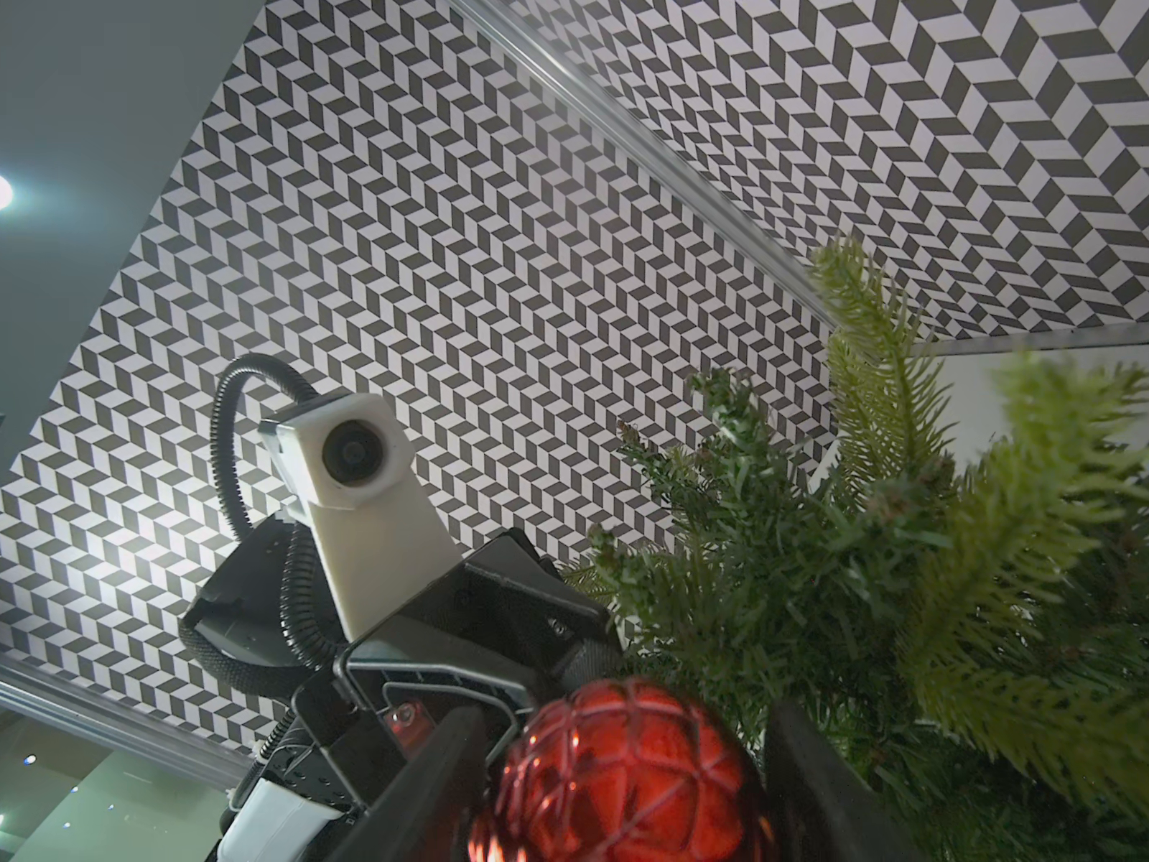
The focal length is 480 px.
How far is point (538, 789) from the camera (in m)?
0.072
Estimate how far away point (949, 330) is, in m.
0.630
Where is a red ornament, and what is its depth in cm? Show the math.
Pixel: (628, 776)
Edge pixels: (503, 770), (754, 770)
Size in the image = 754 - 503 = 251 px
Physical size ≈ 4.0 cm
Distance = focal length * physical size / size in the image = 480 * 4.0 / 251 = 7.6 cm
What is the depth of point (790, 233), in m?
0.673
